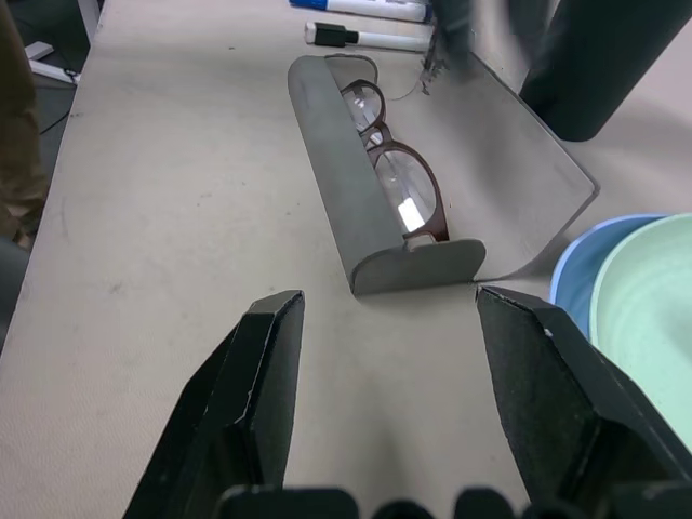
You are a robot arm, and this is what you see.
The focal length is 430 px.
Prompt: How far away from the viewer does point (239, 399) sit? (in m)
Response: About 0.063 m.

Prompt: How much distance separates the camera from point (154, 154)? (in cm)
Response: About 22.1 cm.

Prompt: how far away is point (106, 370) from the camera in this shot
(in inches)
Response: About 5.8 in.

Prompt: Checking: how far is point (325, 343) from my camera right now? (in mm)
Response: About 167 mm.

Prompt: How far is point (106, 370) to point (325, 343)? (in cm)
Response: About 7.8 cm.

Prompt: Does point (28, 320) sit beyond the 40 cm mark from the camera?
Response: No.

